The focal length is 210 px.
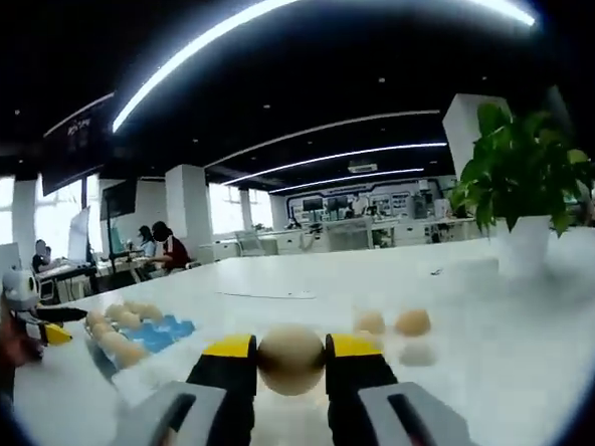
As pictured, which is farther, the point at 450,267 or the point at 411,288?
the point at 450,267

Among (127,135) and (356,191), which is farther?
(356,191)

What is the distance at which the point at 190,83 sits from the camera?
1882mm

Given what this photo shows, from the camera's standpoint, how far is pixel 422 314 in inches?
6.91

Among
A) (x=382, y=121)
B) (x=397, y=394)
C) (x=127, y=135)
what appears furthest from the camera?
(x=382, y=121)

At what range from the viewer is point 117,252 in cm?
143.9

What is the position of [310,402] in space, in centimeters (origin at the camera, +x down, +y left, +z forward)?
(12.2, -1.0, 10.7)

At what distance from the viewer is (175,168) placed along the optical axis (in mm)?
4047

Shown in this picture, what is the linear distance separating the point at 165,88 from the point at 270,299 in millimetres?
2702

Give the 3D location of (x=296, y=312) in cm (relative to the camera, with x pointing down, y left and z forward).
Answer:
(15.9, 0.0, 35.3)

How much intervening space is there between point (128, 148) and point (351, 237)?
383.0 centimetres

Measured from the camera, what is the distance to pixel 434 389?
0.296 feet

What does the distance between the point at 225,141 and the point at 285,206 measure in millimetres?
2902

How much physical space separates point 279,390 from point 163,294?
0.609 m

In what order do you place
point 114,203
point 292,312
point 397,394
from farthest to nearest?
point 114,203
point 292,312
point 397,394

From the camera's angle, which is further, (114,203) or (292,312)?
(114,203)

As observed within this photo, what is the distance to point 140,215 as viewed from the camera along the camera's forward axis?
12.915ft

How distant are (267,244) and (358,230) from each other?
160.3 centimetres

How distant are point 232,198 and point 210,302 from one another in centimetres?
557.0

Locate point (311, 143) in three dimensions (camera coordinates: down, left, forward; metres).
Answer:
(-1.736, -0.299, 4.365)

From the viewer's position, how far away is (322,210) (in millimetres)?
5702

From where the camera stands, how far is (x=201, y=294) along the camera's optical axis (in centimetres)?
51.7

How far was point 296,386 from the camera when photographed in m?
0.081
